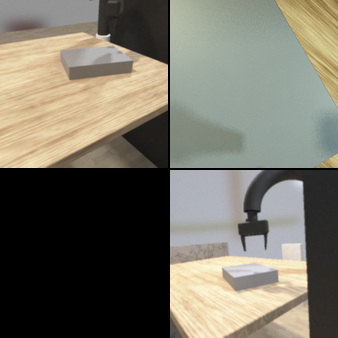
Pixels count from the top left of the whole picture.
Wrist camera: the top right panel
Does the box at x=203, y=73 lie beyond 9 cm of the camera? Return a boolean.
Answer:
true
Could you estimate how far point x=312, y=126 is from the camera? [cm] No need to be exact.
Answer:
21 cm
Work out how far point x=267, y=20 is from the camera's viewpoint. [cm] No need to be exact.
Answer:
20 cm
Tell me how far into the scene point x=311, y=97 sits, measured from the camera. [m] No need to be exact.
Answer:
0.20 m
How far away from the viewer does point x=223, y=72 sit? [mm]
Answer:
197 mm
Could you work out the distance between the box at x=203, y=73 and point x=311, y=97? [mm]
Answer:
100 mm
